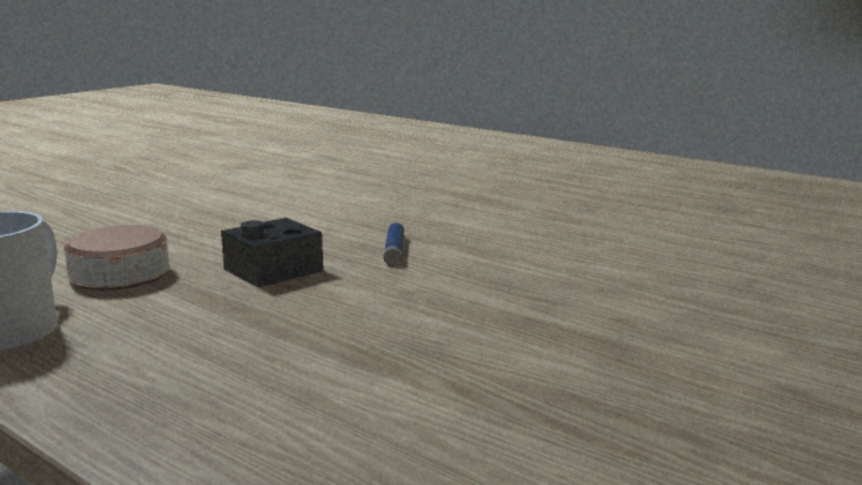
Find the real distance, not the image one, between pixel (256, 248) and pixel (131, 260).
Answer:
Approximately 10.6 centimeters.
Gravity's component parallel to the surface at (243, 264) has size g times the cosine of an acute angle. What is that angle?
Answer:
Approximately 0°.
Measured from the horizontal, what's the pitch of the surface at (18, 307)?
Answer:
Approximately 90°.
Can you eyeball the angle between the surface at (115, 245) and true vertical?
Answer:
Approximately 88°.
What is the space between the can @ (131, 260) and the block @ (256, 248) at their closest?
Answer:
Approximately 4.7 centimeters.
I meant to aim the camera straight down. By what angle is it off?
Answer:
Approximately 72°.
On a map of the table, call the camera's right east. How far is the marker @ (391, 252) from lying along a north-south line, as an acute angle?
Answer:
Approximately 0°.
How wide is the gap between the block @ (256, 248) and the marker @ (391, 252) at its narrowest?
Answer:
Approximately 5.4 centimeters.
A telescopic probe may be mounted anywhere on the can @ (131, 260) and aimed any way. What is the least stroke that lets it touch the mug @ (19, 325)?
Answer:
Approximately 1.9 centimeters.
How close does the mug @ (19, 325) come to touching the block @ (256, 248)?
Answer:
Approximately 13.6 centimeters.
